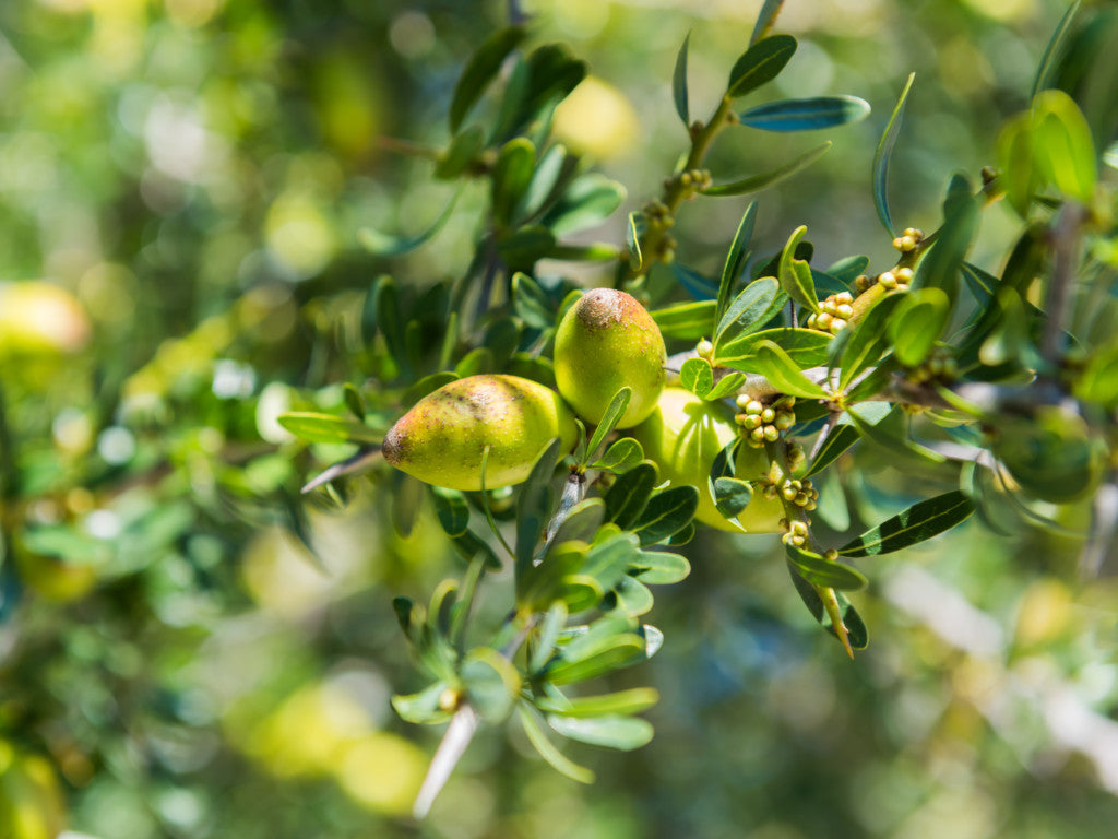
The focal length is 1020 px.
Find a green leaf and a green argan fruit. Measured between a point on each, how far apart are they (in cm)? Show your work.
Green leaf: at (885, 156), depth ≈ 18.3 cm
Green argan fruit: at (479, 426), depth ≈ 16.2 cm
Difference in the image plane ≈ 8.6 cm
Depth difference = 18.3 − 16.2 = 2.1 cm
Total distance = √(difference in the image plane² + depth difference²) = √(8.6² + 2.1²) = 8.9 cm
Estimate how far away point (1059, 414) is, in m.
0.136
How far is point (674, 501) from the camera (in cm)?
16.7
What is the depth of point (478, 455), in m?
0.164
